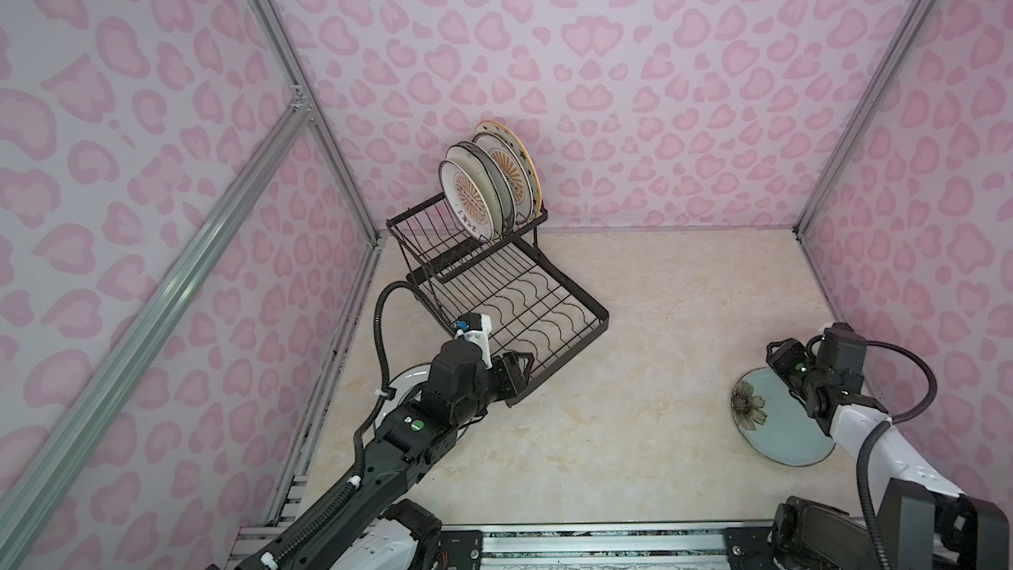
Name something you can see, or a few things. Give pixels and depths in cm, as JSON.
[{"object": "cream star cartoon plate", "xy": [482, 128], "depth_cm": 90.1}, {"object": "white plate brown rim", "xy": [460, 155], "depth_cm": 83.5}, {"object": "white plate dark blue rim", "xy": [497, 174], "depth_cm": 82.3}, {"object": "orange sunburst plate", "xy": [463, 201], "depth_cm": 95.9}, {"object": "aluminium frame diagonal beam", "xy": [157, 292], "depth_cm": 61.4}]
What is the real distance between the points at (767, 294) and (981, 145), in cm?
48.3
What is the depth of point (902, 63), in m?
0.88
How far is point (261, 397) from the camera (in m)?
0.84
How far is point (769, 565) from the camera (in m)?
0.73
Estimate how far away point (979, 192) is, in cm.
75.4
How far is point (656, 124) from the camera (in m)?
1.03
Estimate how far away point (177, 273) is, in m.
0.64
